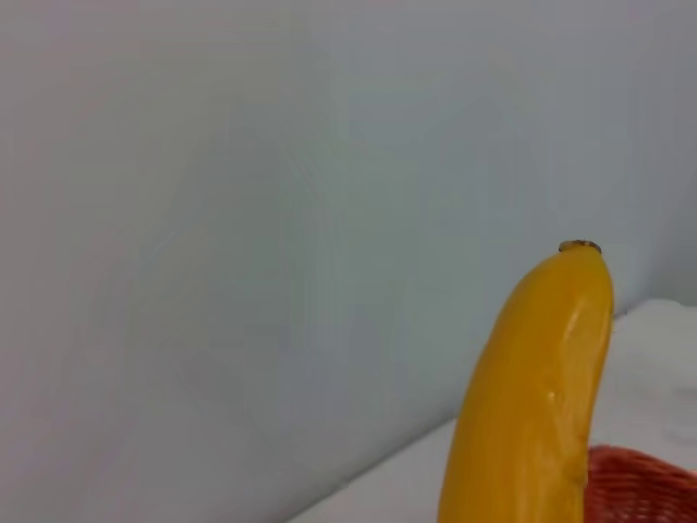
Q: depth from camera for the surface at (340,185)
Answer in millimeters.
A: 400
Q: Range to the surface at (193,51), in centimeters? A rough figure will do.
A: 31
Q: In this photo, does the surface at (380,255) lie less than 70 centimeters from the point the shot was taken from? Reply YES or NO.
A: YES
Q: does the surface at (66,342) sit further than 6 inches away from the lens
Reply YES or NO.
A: YES
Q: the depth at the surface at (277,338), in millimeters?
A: 411
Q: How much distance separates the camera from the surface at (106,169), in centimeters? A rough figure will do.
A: 30
